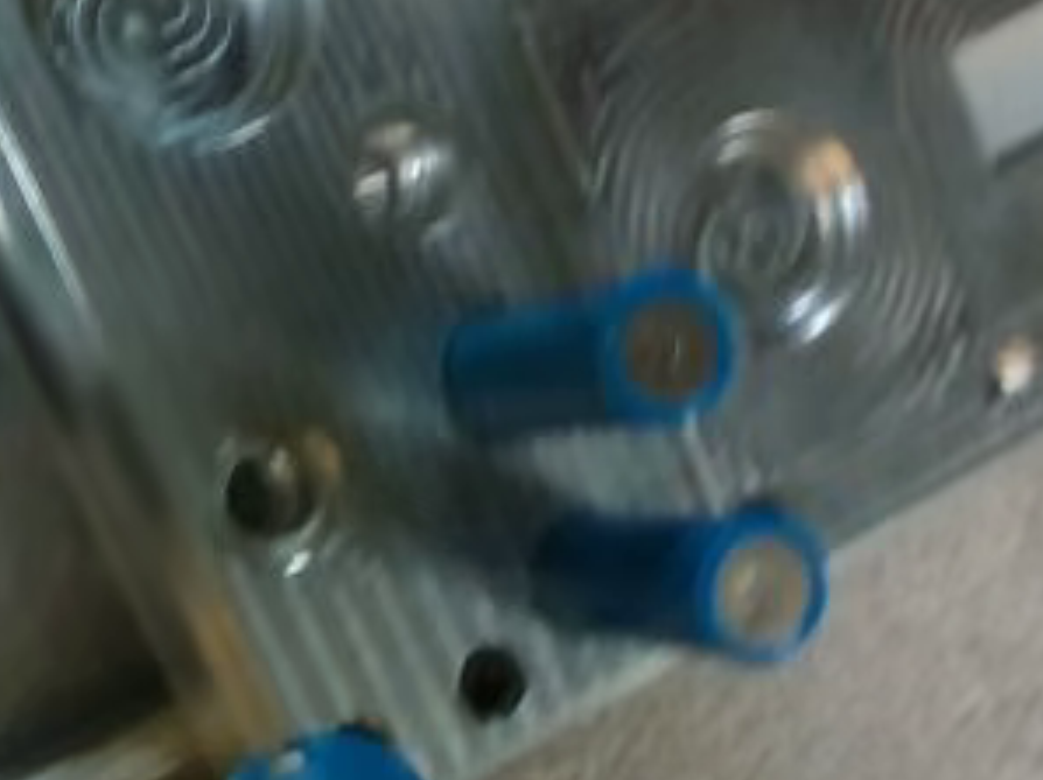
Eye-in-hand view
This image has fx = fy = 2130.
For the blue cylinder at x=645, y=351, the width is 1.5 cm.
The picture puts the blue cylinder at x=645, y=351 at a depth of 24.7 cm.
